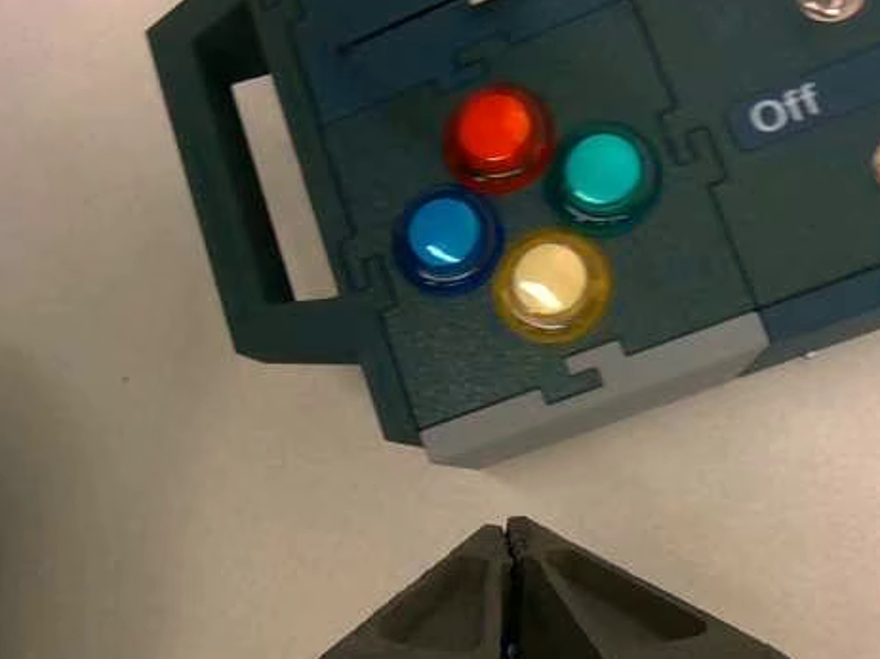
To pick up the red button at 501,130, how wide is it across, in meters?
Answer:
0.029 m
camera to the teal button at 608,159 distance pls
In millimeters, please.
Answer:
218 mm
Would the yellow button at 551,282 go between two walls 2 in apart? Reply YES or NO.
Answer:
YES
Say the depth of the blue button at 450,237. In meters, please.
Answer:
0.225 m
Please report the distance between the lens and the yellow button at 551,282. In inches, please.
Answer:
8.6 in
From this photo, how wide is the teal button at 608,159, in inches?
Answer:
0.8 in
